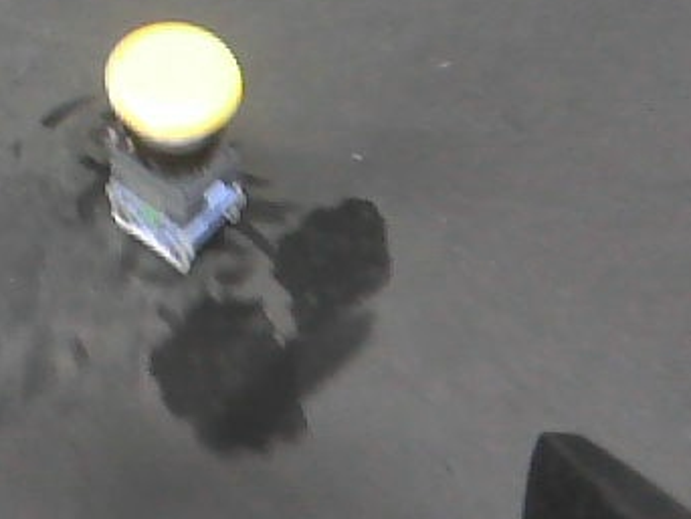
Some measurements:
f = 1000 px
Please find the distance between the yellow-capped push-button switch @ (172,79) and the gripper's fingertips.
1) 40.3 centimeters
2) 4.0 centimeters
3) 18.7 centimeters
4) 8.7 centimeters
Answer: 3) 18.7 centimeters
